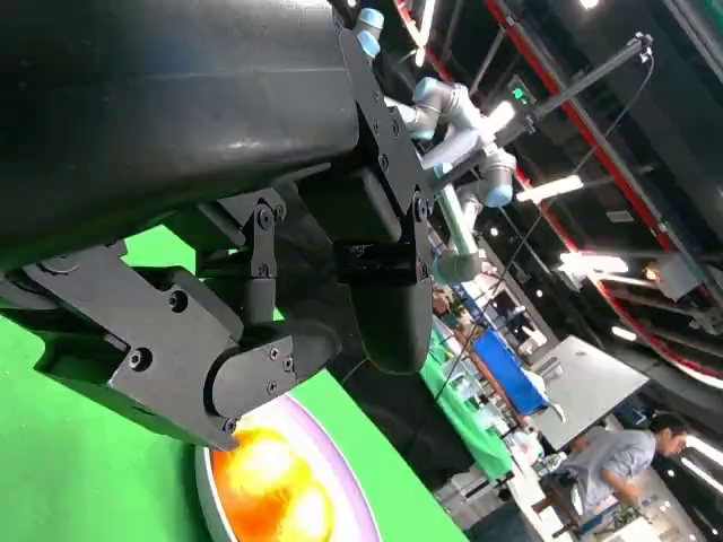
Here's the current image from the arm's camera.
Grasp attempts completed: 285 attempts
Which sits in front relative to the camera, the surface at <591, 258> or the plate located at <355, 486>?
the plate located at <355, 486>
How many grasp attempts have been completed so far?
285 grasp attempts have been completed.
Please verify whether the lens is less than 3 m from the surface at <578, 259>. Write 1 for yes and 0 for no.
0
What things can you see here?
Black gripper, round dish, green surface, robot arm, blue bin, person, ceiling lights
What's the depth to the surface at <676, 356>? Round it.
5.2 m
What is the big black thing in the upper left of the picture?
A robot gripper
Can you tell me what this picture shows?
A black robot gripper hangs over a bright green surface with a round dish holding something orange and yellow, while a tilted view of a busy workshop with a robot arm and a person fills the background.
